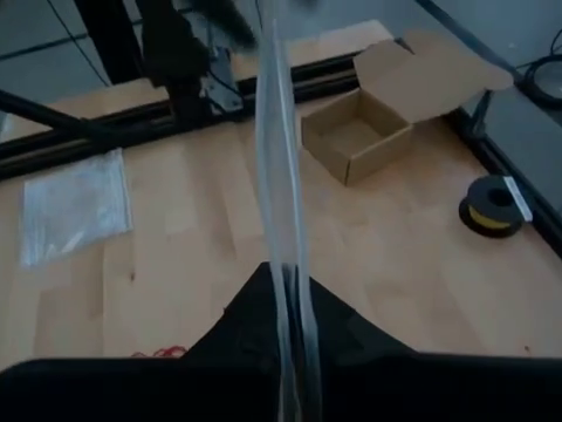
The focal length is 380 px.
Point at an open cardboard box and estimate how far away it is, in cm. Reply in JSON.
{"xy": [375, 117], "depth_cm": 54.0}
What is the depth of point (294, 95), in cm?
61.0
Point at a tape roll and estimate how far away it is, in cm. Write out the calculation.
Position in the image: (492, 204)
Endpoints: (476, 179), (507, 236)
Apparent span = √((507 − 476)² + (236 − 179)²) = 65 px
True span ≈ 7.2 cm
Distance from the camera = focal length × true span / apparent span = 380 × 7.2 / 65 = 42.1 cm
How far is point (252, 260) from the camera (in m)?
0.465
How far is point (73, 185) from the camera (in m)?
0.581
